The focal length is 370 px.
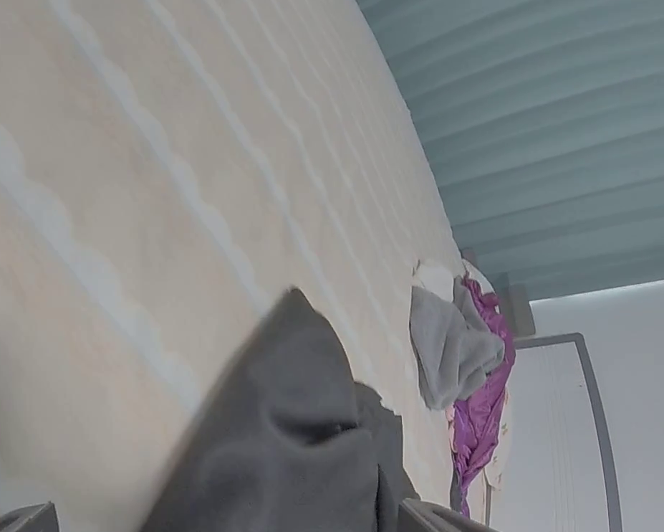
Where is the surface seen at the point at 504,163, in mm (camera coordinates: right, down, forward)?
(741, -443, 1582)

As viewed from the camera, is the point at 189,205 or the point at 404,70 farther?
the point at 404,70

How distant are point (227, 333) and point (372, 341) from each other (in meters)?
0.212

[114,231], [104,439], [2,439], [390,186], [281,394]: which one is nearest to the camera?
[2,439]

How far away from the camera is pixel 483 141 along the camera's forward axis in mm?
1555

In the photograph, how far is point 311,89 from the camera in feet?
1.274

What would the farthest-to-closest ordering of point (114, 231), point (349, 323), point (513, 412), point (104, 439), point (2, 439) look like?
point (513, 412) → point (349, 323) → point (114, 231) → point (104, 439) → point (2, 439)

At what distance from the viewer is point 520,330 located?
5.522 feet

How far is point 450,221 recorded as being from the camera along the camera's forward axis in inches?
70.49

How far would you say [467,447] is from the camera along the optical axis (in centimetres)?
68.3

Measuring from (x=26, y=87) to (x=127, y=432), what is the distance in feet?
0.461

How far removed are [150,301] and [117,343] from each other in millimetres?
25

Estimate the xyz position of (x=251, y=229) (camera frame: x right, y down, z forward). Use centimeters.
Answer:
(-4.6, -2.2, 21.8)

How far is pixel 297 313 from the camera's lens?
217 mm

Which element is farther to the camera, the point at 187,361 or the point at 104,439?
the point at 187,361

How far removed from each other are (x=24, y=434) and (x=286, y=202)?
0.718 feet

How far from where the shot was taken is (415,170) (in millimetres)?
933

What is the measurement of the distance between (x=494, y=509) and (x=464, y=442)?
65.6 cm

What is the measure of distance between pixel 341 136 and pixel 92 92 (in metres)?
0.326

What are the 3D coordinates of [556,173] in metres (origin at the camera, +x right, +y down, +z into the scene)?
(0.966, -0.407, 1.541)

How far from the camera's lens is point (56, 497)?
0.259 feet

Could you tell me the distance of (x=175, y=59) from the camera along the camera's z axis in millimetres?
195
